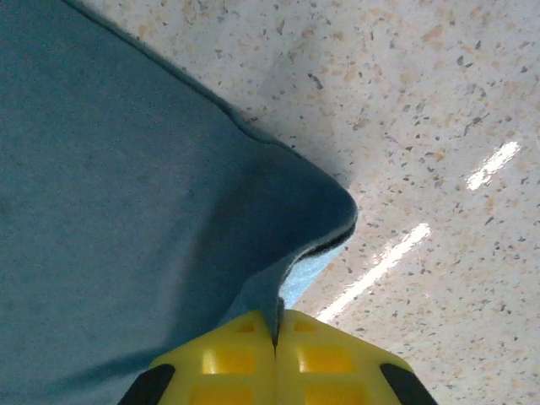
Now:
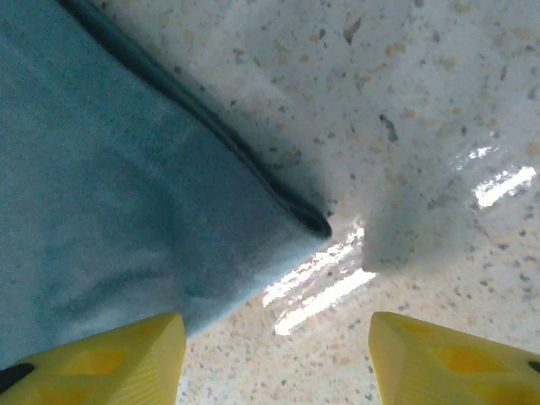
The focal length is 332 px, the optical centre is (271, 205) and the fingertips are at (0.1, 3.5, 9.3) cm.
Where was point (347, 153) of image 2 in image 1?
[294, 102]
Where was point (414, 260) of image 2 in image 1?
[355, 169]
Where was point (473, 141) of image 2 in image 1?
[368, 80]
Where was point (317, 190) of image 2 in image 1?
[281, 130]
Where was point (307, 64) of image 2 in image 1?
[259, 51]
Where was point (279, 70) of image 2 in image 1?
[244, 57]
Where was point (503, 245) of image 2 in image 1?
[408, 147]
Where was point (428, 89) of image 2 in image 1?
[332, 52]
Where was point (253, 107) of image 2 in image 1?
[232, 83]
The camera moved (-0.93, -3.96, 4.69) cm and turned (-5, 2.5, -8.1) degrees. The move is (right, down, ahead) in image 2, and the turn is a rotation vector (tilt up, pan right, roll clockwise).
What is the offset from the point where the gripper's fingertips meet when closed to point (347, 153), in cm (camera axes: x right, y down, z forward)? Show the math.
In image 1: (294, 102)
Lens distortion: small
With the camera's turn undone = (294, 102) rotated by (5, -2.5, 8.1) degrees = (297, 73)
Disparity in y = 73 - 153 = -80 px
Pixels from centre = 73 - 205 = -132 px
Depth = (focal length * move down - pixels from centre * move ahead) / disparity = (332 * (-3.96) - (-132) * 4.69) / (-80) = (-1314.72 - (-619.08)) / (-80) = -695.64 / (-80) = 8.7 cm
Right of the camera = (x - centre x) * depth / focal length = (347 - 271) * 8.7 / 332 = 2.0 cm
Down from the camera = (y - centre y) * depth / focal length = (153 - 205) * 8.7 / 332 = -1.4 cm
Offset = (right, down, depth) - fingertips = (2.0, -1.4, 8.7) - (0.1, 3.5, 9.3) = (1.9, -4.9, -0.6) cm
Between the fingers? no
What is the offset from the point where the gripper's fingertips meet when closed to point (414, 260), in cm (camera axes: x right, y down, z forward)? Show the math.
In image 1: (355, 169)
Lens distortion: small
With the camera's turn undone = (355, 169) rotated by (5, -2.5, 8.1) degrees = (347, 151)
Disparity in y = 151 - 260 = -109 px
Pixels from centre = 151 - 205 = -54 px
Depth = (focal length * move down - pixels from centre * move ahead) / disparity = (332 * (-3.96) - (-54) * 4.69) / (-109) = (-1314.72 - (-253.26)) / (-109) = -1061.46 / (-109) = 9.7 cm
Right of the camera = (x - centre x) * depth / focal length = (414 - 271) * 9.7 / 332 = 4.2 cm
Down from the camera = (y - centre y) * depth / focal length = (260 - 205) * 9.7 / 332 = 1.6 cm
Offset = (right, down, depth) - fingertips = (4.2, 1.6, 9.7) - (0.1, 3.5, 9.3) = (4.1, -1.9, 0.4) cm
Between the fingers? maybe
